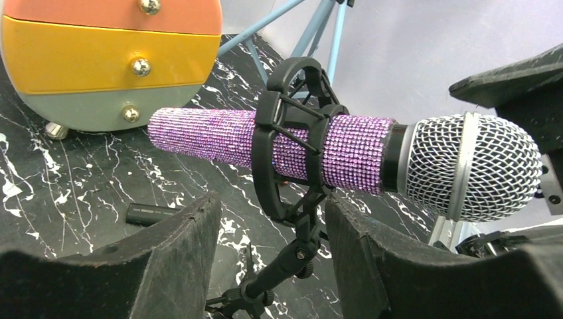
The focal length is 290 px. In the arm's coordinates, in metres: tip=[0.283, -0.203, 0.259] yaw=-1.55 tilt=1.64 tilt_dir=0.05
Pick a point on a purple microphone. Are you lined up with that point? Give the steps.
Purple microphone: pixel (464, 157)
Where the gripper would land if lowered straight down: (271, 196)
Error right in the picture ≈ 0.049 m
Error up in the picture ≈ -0.013 m (measured parallel to the ground, though from here the point appears above the landing spot)
Picture right, in the arm's axes = (cos(yaw), sin(yaw)) = (cos(-1.55), sin(-1.55)) = (0.021, -1.000)
Picture up, in the arm's axes = (-sin(yaw), cos(yaw)) = (1.000, 0.021)
Move = error right × picture right + error up × picture up = 0.049 × (0.021, -1.000) + (-0.013) × (1.000, 0.021) = (-0.012, -0.049) m
Goal = tip + move = (0.283, -0.203) + (-0.012, -0.049) = (0.271, -0.252) m
Distance to move = √((-0.012)² + (-0.049)²) = 0.050 m
Lined up (within 0.02 m)? 0.050 ≥ 0.02, so no
